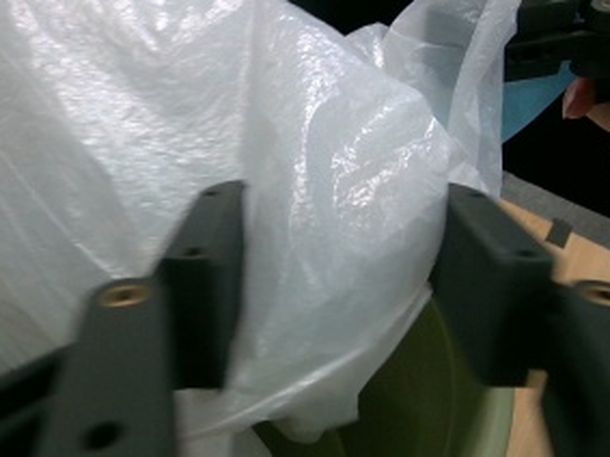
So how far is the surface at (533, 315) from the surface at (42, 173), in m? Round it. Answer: 0.11m
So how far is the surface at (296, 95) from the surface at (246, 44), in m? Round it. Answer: 0.03m
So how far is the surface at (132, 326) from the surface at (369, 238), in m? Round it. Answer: 0.05m
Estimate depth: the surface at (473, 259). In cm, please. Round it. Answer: 8cm
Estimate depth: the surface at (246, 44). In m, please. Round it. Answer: 0.13m
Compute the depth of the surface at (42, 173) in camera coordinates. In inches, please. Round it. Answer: 5in
